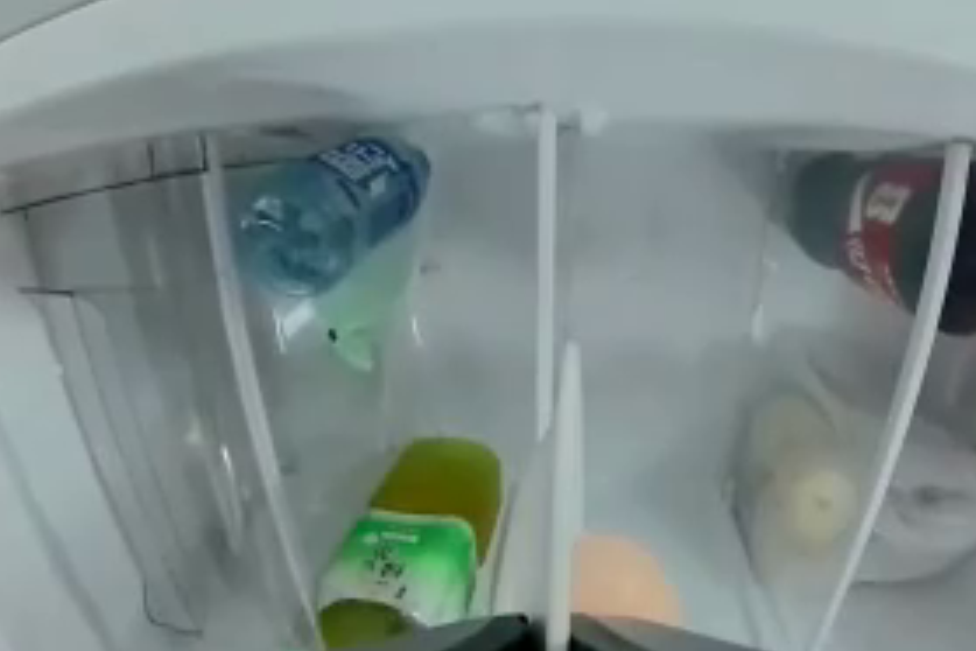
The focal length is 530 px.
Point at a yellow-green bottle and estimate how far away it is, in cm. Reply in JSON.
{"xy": [407, 558], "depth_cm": 36.5}
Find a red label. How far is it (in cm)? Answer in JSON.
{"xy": [883, 194], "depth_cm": 28.6}
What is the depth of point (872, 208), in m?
0.298
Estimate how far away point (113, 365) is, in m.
0.271
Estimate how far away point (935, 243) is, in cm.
22.3
